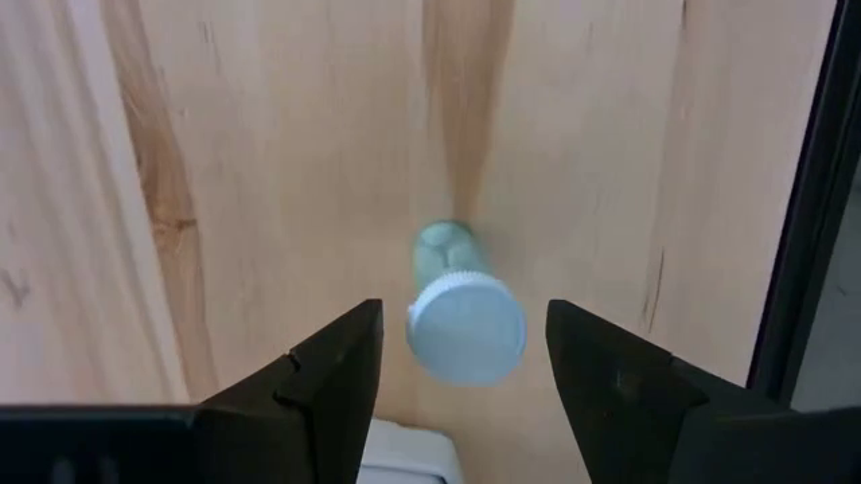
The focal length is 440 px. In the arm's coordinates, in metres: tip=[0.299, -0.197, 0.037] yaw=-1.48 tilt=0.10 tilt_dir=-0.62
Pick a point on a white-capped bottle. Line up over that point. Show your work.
White-capped bottle: at (464, 320)
Where the gripper would land: (473, 321)
Offset right in the picture ~ -0.005 m
Offset up in the picture ~ 0.011 m
Picture right, in the arm's axes = (cos(yaw), sin(yaw)) = (cos(-1.48), sin(-1.48)) = (0.091, -0.996)
Picture up, in the arm's axes = (-sin(yaw), cos(yaw)) = (0.996, 0.091)
Move = offset right * picture right + offset up * picture up = -0.005 * (0.091, -0.996) + 0.011 * (0.996, 0.091) = (0.011, 0.006) m
Goal = tip + move = (0.299, -0.197) + (0.011, 0.006) = (0.310, -0.191) m
Distance to move = sqrt(0.011**2 + 0.006**2) = 0.013 m
Lined up before moving (within 0.02 m)? 0.013 < 0.02, so yes
